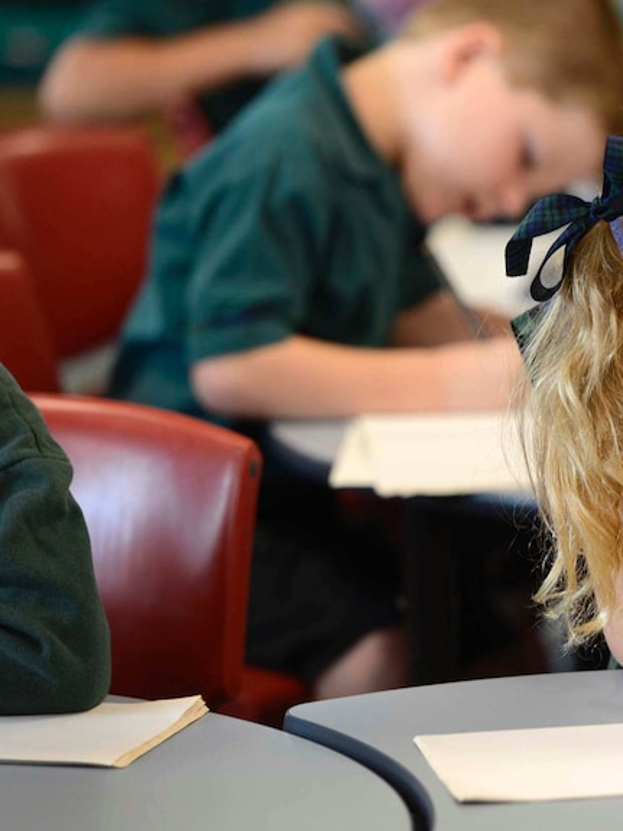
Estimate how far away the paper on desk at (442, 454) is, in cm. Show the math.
Edges: (335, 457), (525, 454)
Actual span ≈ 15.3 cm
Span in pixels = √((525 - 335)² + (457 - 454)²) = 190 px
Focal length ≈ 3340 px
Distance from the camera = focal length · actual span / span in pixels = 3340 · 15.3 / 190 = 269.0 cm
